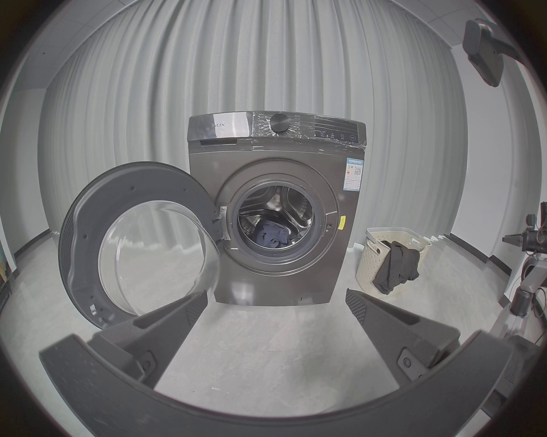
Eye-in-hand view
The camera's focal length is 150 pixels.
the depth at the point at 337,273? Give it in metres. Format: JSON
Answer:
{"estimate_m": 0.614}
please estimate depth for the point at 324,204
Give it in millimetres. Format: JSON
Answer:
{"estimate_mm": 505}
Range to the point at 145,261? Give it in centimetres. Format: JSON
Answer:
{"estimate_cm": 92.1}
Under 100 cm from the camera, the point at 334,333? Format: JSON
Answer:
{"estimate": true}
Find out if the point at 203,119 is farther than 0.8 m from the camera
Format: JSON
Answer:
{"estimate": false}
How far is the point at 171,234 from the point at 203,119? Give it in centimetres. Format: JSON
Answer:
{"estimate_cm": 102.7}
